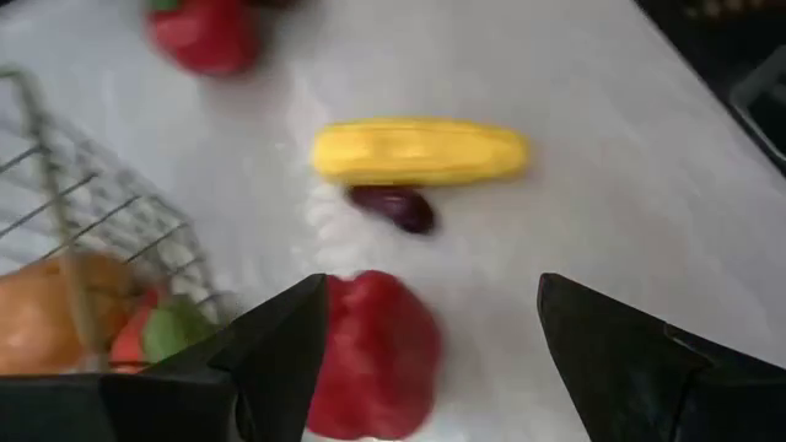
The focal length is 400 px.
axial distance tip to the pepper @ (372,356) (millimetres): 27
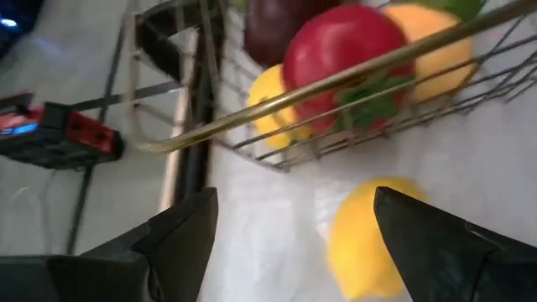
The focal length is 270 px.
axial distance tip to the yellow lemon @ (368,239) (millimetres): 14
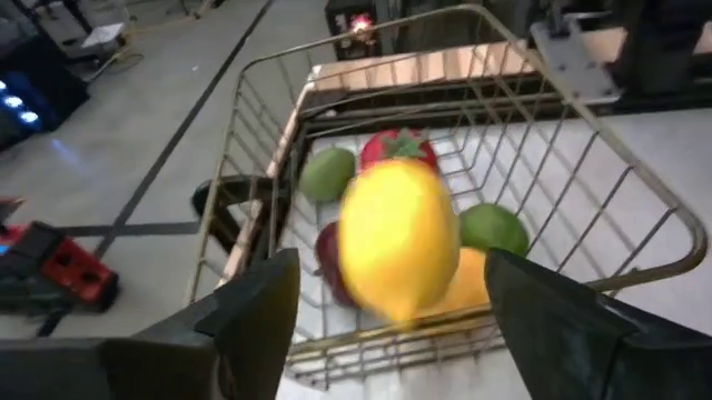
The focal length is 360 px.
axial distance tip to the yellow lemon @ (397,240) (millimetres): 25
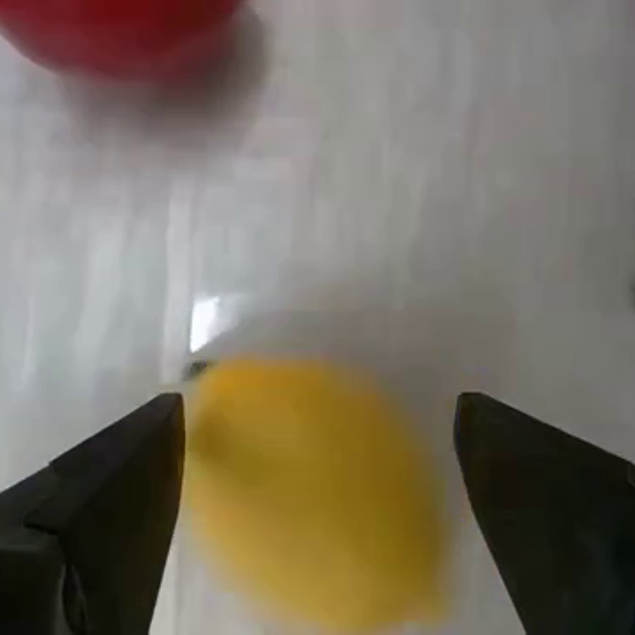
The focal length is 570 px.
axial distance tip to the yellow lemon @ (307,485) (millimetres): 12
